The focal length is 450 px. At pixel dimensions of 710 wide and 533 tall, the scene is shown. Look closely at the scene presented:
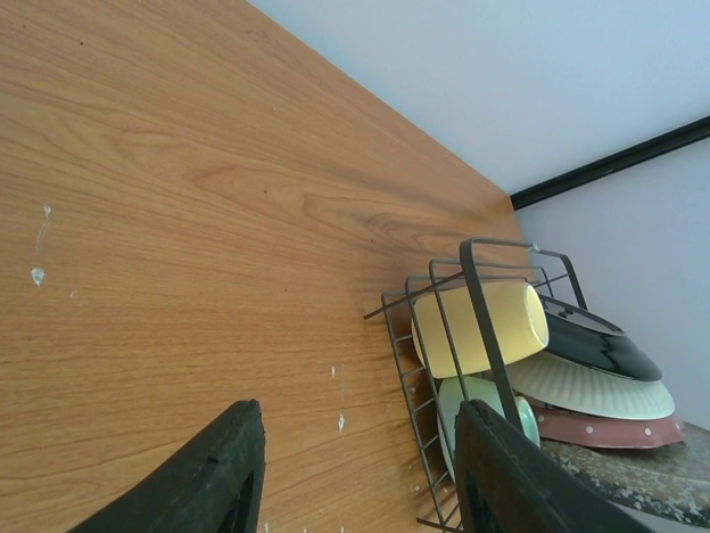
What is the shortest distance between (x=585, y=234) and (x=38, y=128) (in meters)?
0.947

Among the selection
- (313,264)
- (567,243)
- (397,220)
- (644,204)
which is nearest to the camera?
(313,264)

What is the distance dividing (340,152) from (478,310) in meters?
0.228

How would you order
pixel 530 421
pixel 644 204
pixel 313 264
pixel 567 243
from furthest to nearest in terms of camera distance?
pixel 567 243
pixel 644 204
pixel 530 421
pixel 313 264

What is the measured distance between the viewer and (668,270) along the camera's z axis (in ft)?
2.719

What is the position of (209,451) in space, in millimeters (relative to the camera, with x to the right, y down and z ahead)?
(-23, 29, 70)

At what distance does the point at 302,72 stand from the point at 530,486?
0.452 metres

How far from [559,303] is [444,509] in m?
0.307

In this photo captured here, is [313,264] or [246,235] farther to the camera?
[313,264]

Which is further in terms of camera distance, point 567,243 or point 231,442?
point 567,243

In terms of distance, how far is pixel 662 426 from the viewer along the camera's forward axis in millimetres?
436

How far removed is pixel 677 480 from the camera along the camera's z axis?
0.400 metres

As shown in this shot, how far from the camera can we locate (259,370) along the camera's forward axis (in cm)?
29.0

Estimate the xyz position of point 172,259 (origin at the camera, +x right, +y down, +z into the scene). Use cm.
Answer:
(-10.9, -0.4, 26.3)

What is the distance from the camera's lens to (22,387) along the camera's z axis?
18.6cm

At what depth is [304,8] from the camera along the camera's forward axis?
437 millimetres

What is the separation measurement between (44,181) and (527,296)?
34.4cm

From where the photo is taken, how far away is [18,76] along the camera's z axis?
0.224 meters

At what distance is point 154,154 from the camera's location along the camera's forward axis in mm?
275

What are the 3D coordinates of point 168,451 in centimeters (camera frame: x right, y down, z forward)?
(-9.6, 9.5, 22.7)

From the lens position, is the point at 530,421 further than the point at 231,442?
Yes

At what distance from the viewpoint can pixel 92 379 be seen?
0.209m

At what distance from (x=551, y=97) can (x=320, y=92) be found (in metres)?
0.387
